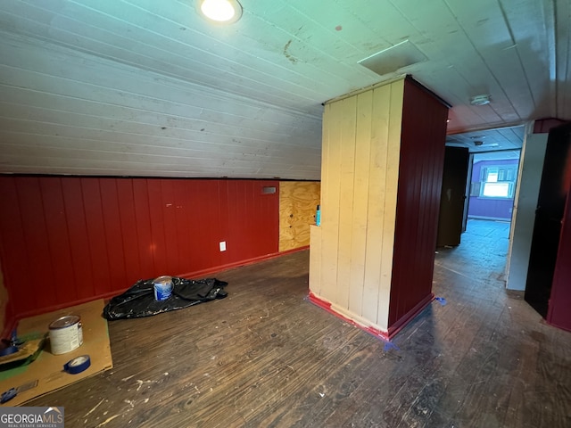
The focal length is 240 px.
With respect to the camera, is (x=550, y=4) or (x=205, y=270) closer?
(x=550, y=4)

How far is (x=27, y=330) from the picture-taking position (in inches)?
75.3

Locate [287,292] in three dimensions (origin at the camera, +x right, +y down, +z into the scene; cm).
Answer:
(2, 87, 263)

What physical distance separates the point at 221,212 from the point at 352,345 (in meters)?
2.18

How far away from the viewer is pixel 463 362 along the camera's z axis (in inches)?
63.7

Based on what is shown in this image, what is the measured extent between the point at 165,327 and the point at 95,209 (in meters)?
1.36

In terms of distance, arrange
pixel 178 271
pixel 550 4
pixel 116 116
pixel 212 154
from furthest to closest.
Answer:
pixel 178 271
pixel 212 154
pixel 116 116
pixel 550 4

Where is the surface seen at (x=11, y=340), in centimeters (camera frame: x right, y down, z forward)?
(-202, 93, 173)

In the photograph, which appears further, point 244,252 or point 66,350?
point 244,252

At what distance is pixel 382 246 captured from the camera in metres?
1.79

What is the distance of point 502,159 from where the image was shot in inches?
289

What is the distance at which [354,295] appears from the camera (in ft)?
6.70

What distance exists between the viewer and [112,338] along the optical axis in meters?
1.84

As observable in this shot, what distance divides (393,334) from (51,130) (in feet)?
9.56

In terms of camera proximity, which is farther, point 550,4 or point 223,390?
point 223,390

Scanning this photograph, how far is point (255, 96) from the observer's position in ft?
6.07

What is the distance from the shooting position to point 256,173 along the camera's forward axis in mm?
3191

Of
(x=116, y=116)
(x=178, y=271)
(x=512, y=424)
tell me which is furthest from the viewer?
(x=178, y=271)

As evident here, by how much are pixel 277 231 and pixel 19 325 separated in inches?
113

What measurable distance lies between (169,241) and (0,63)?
193 centimetres

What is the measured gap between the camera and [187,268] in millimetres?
2953

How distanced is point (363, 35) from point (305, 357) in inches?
77.2

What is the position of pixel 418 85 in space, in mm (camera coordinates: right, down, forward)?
(954, -922, 1683)
